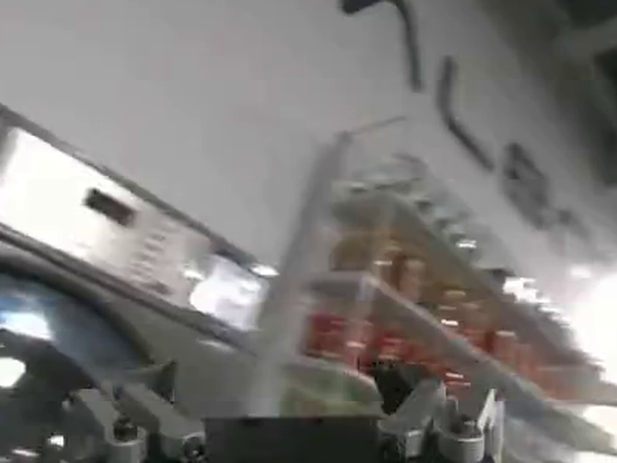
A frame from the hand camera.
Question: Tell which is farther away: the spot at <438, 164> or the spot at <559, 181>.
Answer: spot at <559, 181>

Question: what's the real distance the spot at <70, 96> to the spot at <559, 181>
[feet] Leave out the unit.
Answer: 11.8

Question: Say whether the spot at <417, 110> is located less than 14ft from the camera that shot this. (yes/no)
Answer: Yes

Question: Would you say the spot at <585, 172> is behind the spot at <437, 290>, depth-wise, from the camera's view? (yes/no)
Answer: Yes

